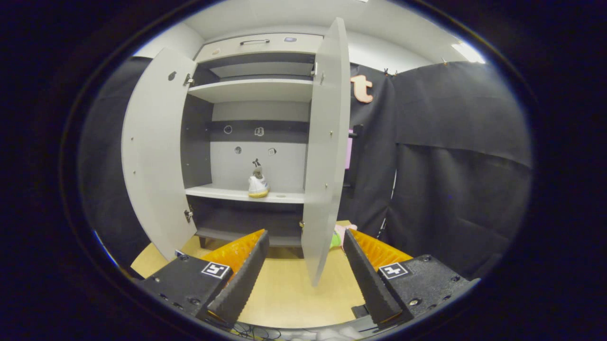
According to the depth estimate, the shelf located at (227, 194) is 0.49 metres from the camera.
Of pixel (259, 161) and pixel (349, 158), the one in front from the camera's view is pixel (259, 161).
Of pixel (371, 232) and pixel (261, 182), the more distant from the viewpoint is pixel (371, 232).
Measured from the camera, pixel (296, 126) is 0.72 metres away.
